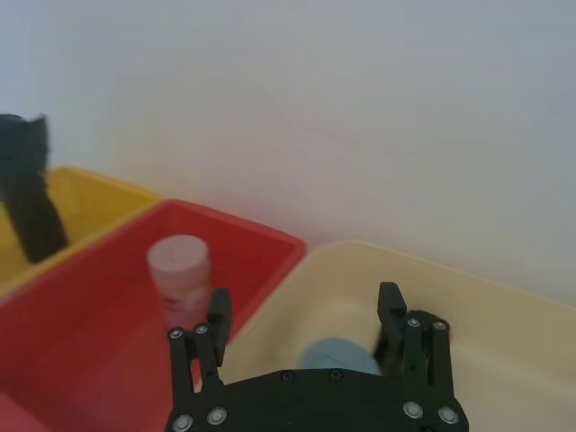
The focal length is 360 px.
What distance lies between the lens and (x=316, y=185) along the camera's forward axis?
0.374 metres

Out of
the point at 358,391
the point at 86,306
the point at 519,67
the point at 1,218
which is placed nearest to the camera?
the point at 358,391

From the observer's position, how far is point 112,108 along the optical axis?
0.447 meters

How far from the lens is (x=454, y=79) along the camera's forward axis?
26.9 centimetres

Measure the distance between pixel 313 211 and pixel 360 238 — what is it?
0.191 feet

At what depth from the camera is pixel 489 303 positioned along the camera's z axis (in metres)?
0.296

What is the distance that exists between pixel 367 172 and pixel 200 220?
0.181m

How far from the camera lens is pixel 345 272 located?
0.341 meters

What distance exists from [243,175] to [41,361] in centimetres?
25.8

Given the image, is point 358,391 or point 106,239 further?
point 106,239

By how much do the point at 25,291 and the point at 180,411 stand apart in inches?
10.40

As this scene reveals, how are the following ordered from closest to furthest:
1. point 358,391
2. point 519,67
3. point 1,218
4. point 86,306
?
1. point 358,391
2. point 519,67
3. point 86,306
4. point 1,218

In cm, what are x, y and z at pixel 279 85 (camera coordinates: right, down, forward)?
(-1.0, -12.5, 33.6)

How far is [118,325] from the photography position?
0.329 metres

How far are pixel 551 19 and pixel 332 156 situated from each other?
0.189 m

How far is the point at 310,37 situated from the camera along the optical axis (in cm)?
30.1

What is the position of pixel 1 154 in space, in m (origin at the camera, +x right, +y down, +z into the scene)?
(-0.272, -0.058, 0.331)

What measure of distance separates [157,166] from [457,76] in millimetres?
357

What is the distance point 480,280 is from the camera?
0.969ft

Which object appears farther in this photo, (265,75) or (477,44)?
(265,75)

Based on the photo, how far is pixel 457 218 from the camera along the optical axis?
0.321m

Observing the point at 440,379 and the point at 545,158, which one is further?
the point at 545,158

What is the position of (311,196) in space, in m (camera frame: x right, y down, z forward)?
(0.024, -0.021, 0.382)
